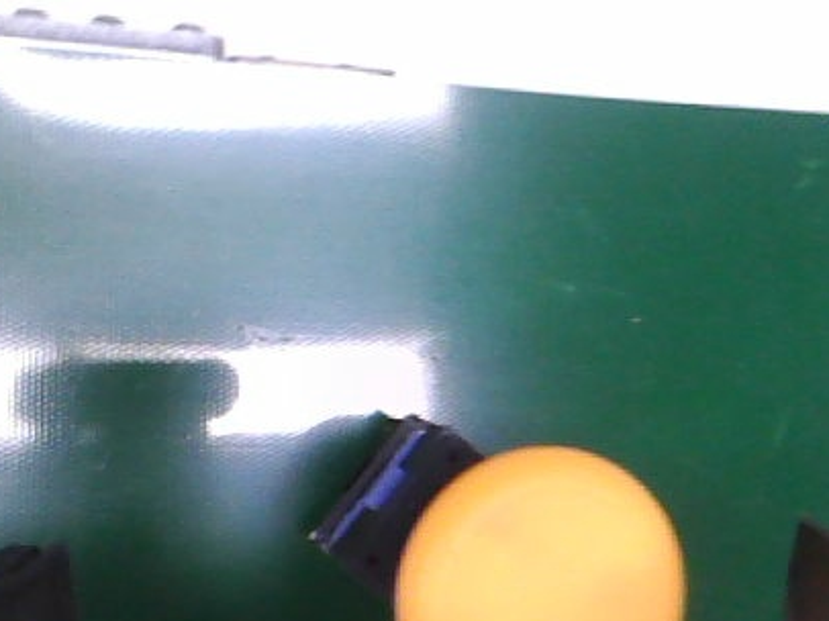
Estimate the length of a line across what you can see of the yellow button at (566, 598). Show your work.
True size ≈ 4.3 cm
Opposite edges: (395, 598), (687, 598)
Apparent size = 687 - 395 = 292 px
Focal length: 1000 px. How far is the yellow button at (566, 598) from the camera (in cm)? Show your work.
Depth = focal length · true size / apparent size = 1000 · 4.3 / 292 = 14.7 cm
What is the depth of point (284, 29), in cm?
25.7
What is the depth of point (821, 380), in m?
0.218
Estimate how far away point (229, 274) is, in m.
0.187
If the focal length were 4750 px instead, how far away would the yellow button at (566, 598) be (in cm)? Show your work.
Depth = focal length · true size / apparent size = 4750 · 4.3 / 292 = 69.9 cm
